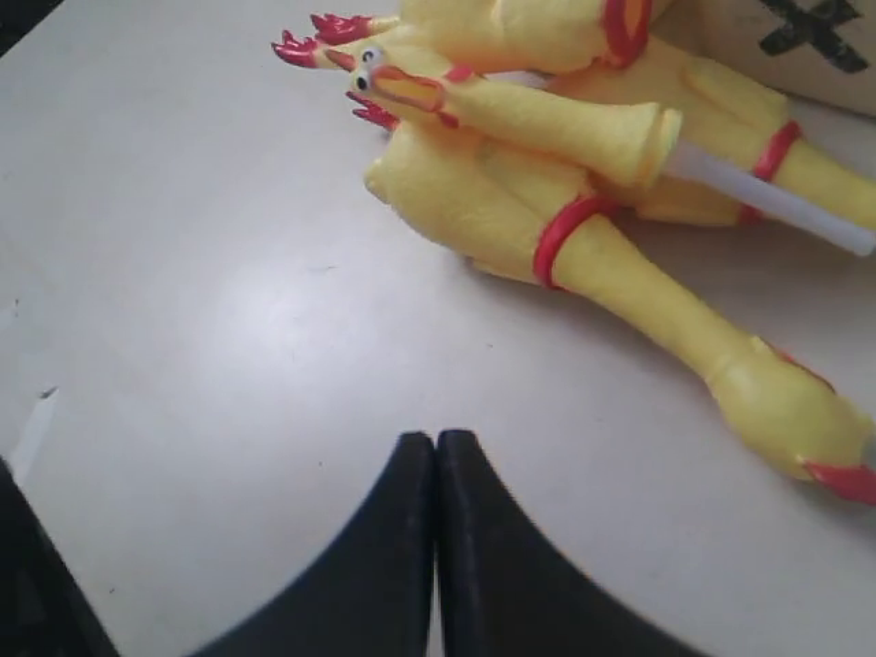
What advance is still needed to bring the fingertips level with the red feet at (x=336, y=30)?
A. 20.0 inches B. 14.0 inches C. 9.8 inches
B

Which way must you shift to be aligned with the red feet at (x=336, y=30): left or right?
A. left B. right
A

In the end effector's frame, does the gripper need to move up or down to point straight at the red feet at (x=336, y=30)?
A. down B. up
B

